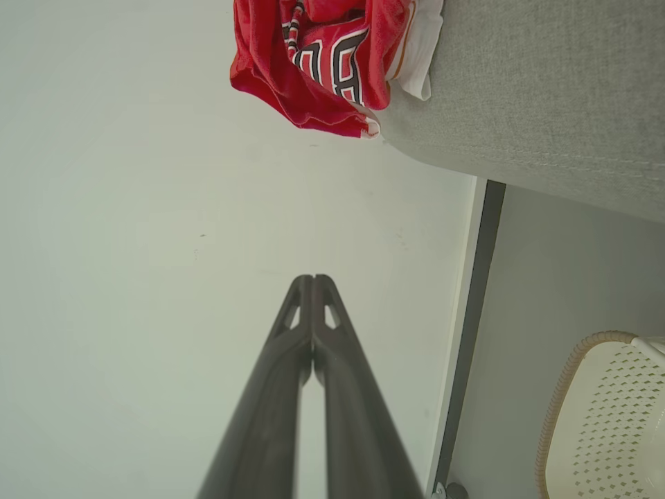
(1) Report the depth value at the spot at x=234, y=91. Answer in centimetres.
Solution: 55.4 centimetres
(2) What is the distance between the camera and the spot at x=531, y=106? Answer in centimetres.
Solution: 18.1 centimetres
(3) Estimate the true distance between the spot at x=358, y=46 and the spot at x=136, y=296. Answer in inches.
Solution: 24.6 inches
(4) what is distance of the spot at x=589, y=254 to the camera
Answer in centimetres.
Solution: 51.1 centimetres
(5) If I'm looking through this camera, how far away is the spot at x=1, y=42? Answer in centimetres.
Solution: 47.7 centimetres
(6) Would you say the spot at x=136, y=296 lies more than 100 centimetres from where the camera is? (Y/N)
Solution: N
